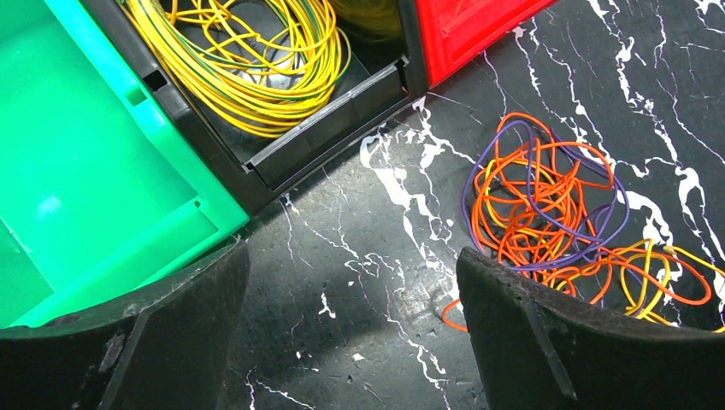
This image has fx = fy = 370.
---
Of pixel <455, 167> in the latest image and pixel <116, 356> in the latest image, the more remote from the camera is pixel <455, 167> in the latest image.
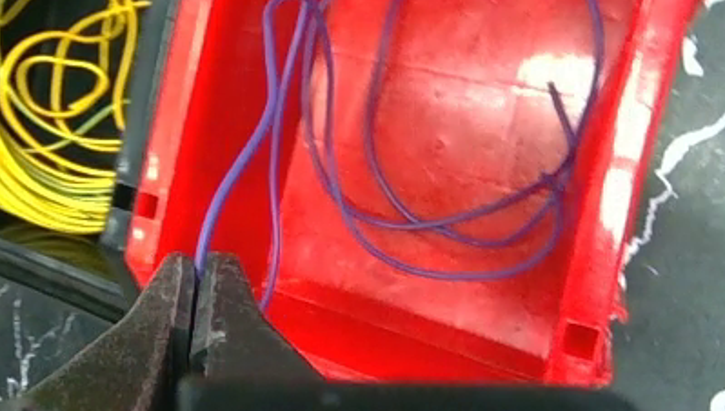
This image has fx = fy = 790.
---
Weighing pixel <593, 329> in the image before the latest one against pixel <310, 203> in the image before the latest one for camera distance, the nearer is pixel <593, 329> in the image before the latest one.
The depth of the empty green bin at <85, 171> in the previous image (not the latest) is 20.7 cm.
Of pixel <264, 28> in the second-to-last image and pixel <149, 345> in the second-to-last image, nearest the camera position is pixel <149, 345> in the second-to-last image.
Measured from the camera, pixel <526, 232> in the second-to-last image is 22.8 cm away.
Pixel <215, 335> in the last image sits 9.8 cm from the camera.
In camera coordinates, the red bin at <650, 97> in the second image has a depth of 17.5 cm.
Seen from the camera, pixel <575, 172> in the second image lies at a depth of 25.2 cm.
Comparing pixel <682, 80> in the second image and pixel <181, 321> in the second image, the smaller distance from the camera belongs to pixel <181, 321> in the second image.
